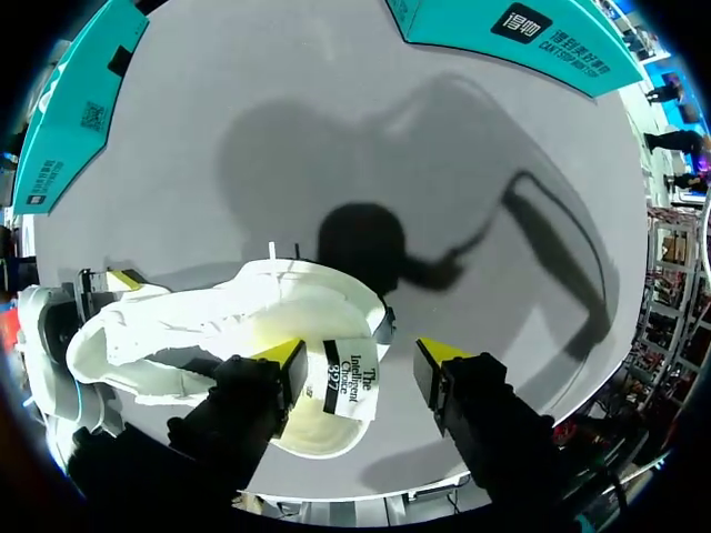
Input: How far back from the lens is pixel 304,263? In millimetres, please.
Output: 168 mm
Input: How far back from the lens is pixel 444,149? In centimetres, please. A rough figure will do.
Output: 18 cm
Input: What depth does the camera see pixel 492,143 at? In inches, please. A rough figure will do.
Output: 7 in
